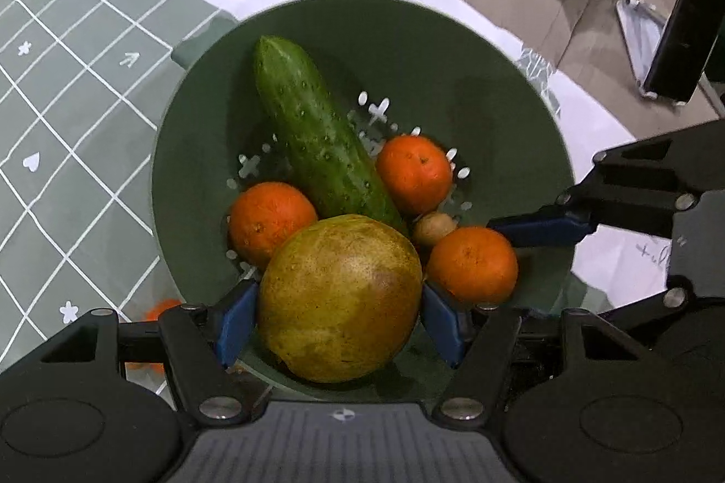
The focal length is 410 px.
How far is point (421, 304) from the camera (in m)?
0.141
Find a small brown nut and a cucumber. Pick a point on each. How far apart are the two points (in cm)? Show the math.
Small brown nut: pixel (433, 226), depth ≈ 22.3 cm
Cucumber: pixel (333, 167), depth ≈ 19.5 cm
Gap in the image plane ≈ 6.3 cm
Depth gap = 22.3 - 19.5 = 2.8 cm
Distance = √(gap in the image plane² + depth gap²) = √(6.3² + 2.8²) = 6.9 cm
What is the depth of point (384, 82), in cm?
24.6
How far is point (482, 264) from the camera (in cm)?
17.4
